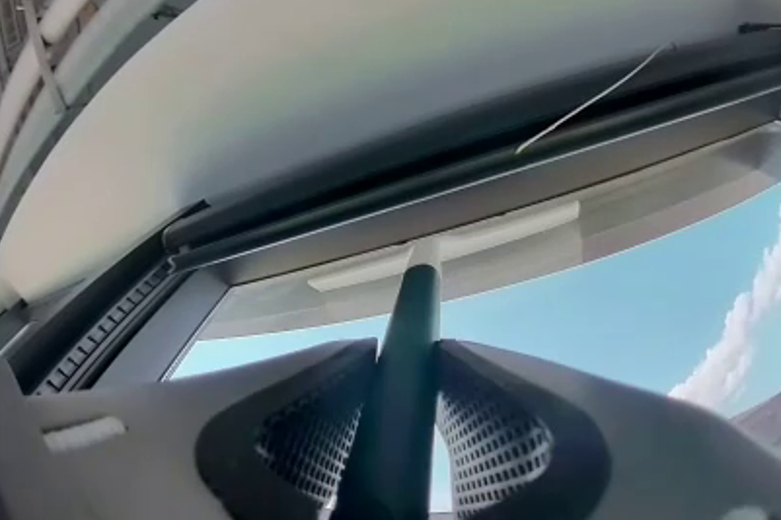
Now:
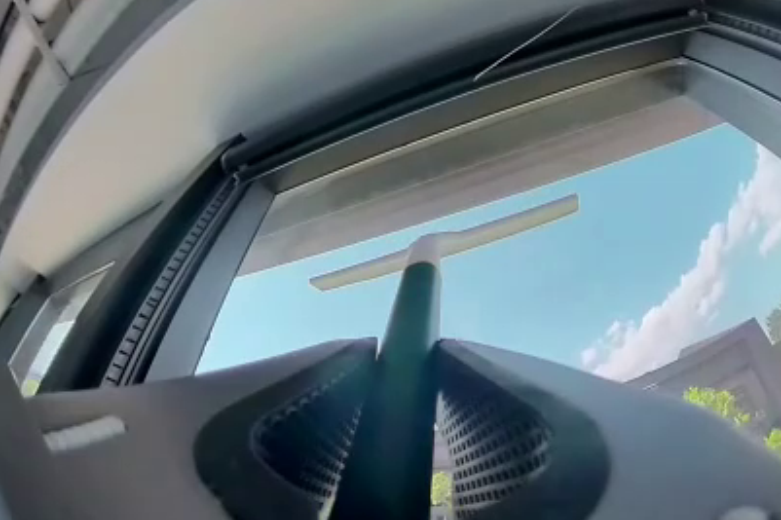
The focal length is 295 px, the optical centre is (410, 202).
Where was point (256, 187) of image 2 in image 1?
[200, 277]
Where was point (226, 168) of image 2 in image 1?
[167, 246]
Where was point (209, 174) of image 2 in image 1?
[144, 249]
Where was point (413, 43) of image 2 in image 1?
[427, 96]
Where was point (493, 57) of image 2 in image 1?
[551, 115]
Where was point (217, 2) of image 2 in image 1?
[182, 33]
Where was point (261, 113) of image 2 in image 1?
[227, 178]
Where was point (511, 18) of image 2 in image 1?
[563, 65]
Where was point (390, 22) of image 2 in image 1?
[396, 65]
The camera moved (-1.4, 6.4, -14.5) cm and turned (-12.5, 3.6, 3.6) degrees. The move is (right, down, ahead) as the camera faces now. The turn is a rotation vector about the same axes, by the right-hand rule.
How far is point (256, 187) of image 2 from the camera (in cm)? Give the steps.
In image 1: (200, 277)
Lens distortion: too large to triangulate
Depth ≈ 43.8 cm
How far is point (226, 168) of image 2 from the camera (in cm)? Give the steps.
In image 1: (167, 246)
Lens distortion: too large to triangulate
Depth ≈ 42.3 cm
